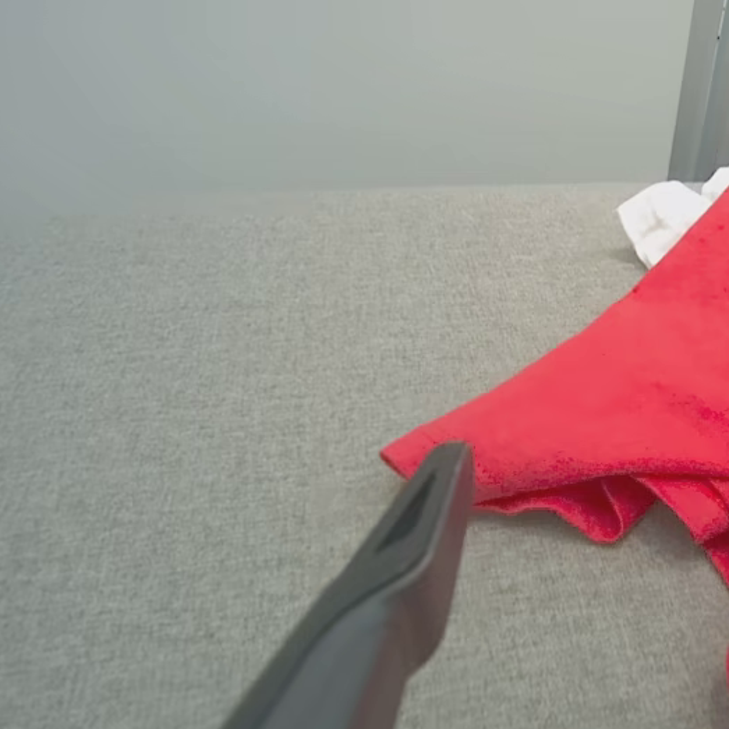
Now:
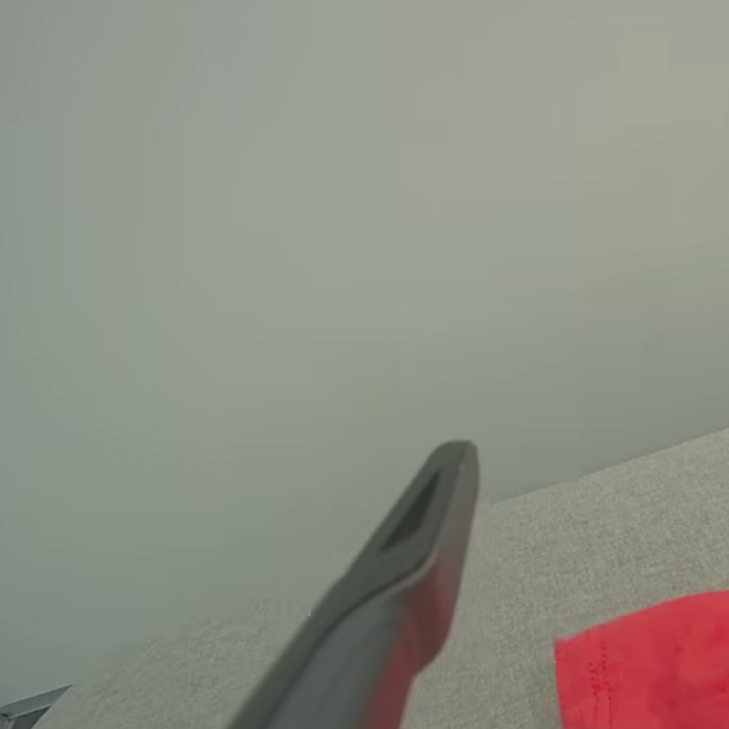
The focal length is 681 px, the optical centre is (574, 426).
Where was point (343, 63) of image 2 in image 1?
out of view
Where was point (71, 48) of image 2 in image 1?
out of view
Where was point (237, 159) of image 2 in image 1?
out of view
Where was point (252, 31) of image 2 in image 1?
out of view
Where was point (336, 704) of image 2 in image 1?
on the gripper
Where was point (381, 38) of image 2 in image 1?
out of view
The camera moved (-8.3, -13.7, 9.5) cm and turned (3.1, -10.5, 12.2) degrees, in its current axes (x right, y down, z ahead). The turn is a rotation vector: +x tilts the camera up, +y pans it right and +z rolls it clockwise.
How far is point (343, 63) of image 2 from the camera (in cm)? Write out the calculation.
In image 1: out of view, so can't triangulate
Estimated depth ≈ 43.9 cm
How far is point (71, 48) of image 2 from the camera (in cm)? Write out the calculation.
In image 1: out of view, so can't triangulate
Estimated depth ≈ 40.0 cm
